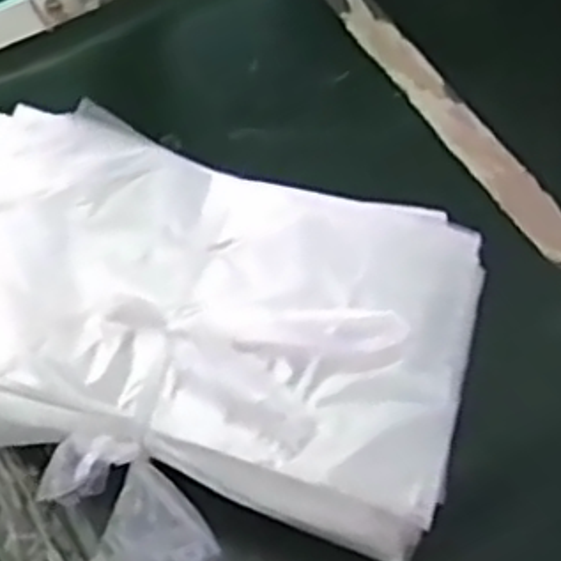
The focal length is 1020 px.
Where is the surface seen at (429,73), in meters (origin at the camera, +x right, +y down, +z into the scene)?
(0.084, -0.118, 0.591)

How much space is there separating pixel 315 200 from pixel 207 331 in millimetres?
94

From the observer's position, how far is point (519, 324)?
562mm

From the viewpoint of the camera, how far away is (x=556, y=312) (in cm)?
55.3

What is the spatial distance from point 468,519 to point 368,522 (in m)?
0.193

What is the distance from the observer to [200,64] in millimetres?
579

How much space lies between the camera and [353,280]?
0.472 m

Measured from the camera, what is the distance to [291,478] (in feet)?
1.399

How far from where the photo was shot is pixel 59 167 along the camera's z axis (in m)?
0.463

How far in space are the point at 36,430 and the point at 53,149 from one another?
130 millimetres

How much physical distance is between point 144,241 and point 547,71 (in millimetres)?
275

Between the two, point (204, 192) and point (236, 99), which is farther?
point (236, 99)

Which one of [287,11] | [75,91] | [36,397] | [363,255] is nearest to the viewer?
[36,397]

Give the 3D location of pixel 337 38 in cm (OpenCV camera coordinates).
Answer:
(3.3, -14.3, 60.8)

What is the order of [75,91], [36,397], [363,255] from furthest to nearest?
[75,91] > [363,255] > [36,397]

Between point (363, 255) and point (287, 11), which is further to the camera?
point (287, 11)

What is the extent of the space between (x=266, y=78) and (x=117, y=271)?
193 mm

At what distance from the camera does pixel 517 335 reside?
56.2 centimetres

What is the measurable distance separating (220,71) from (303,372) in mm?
212

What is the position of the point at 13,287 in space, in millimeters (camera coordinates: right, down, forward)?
(-115, 3, 432)

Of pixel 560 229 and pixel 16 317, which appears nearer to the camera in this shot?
pixel 16 317

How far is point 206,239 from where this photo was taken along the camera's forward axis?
0.467m

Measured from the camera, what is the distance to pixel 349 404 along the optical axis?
444 millimetres
